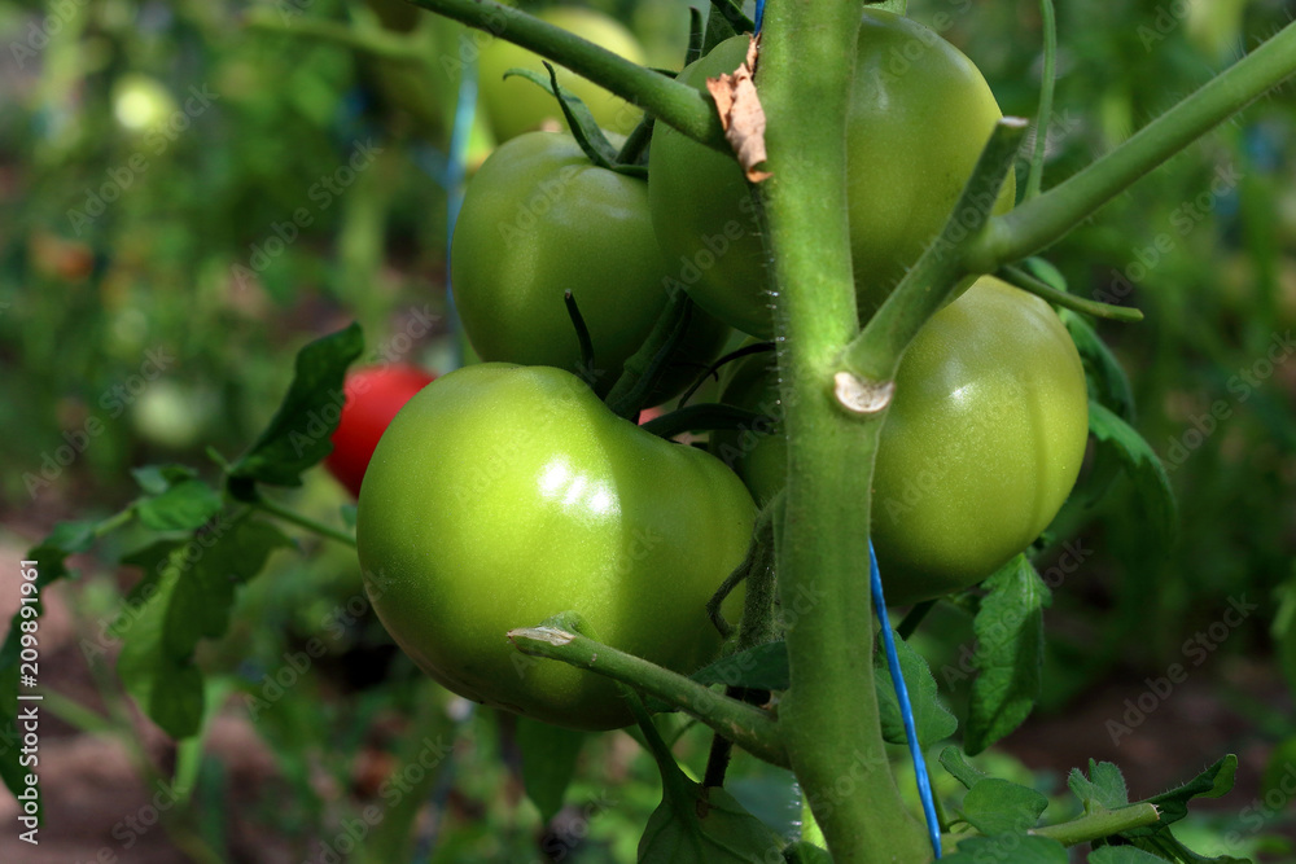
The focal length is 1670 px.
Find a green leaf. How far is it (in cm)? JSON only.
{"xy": [1007, 653], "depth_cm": 37.8}
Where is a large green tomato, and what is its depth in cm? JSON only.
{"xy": [543, 538], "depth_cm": 33.1}
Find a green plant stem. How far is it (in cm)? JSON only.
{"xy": [659, 685], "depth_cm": 29.8}
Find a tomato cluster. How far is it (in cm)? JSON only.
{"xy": [651, 501], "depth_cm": 33.7}
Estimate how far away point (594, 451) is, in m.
0.34
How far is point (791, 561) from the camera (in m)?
0.29
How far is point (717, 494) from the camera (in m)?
0.35
